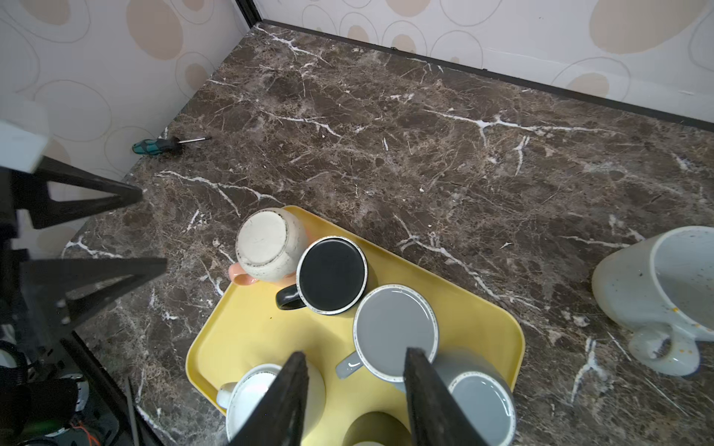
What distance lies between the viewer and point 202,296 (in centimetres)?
39.5

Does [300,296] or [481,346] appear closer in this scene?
[300,296]

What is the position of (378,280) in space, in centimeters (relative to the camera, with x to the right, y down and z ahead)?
(3.0, 7.8, 35.0)

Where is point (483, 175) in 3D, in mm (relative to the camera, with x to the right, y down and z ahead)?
(193, -64, 381)

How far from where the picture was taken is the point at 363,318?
22.9 cm

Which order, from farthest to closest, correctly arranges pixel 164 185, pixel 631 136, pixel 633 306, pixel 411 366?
pixel 164 185 → pixel 631 136 → pixel 633 306 → pixel 411 366

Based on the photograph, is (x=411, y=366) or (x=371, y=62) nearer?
(x=411, y=366)

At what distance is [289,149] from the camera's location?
18.48 inches

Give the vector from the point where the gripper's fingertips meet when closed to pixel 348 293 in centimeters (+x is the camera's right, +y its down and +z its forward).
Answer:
(-0.7, 1.9, 16.3)

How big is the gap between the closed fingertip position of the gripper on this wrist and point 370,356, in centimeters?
13.9

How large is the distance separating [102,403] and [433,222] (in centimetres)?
52.9

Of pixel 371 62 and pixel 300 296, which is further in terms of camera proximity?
pixel 371 62

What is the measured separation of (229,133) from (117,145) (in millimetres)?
262

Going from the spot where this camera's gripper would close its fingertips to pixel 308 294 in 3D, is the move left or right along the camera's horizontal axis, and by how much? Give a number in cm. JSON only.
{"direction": "left", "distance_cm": 4.9}

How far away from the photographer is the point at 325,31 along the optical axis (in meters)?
0.601

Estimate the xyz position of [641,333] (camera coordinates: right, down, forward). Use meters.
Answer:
(0.279, 0.104, 0.244)

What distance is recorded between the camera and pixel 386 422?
0.897 ft

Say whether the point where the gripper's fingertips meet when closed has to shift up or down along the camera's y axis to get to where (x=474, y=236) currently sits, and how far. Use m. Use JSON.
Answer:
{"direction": "up", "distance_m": 0.029}

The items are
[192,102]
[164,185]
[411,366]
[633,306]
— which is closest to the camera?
[411,366]

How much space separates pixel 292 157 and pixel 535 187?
0.396m

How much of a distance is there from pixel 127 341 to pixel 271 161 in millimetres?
354

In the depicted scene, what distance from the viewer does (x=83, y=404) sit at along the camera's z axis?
353 mm

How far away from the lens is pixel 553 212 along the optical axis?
1.125ft

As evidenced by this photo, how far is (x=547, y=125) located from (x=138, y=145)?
755mm

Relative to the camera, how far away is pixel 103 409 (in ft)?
1.141

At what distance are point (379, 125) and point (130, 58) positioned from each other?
1.739ft

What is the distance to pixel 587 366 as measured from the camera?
0.913ft
